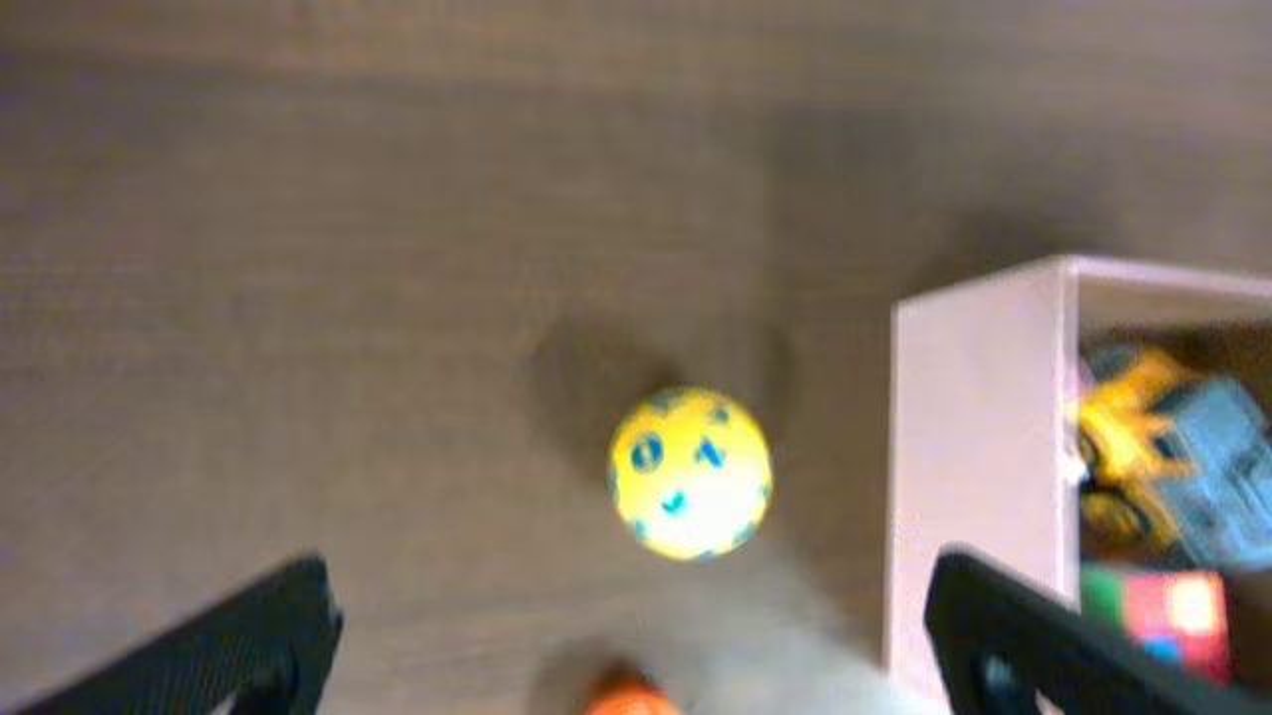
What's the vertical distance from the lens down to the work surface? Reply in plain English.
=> The camera is at 298mm.
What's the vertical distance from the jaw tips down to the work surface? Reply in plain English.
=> The drop is 202mm.
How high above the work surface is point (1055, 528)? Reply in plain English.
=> Its height is 101mm.
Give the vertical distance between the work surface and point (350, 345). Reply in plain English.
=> Its height is 0mm.
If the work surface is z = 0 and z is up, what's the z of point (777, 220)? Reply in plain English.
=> Its height is 0mm.
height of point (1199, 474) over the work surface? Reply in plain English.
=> It's 66mm up.
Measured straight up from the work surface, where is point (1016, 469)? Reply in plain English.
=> Its height is 83mm.
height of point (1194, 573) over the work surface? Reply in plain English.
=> Its height is 48mm.
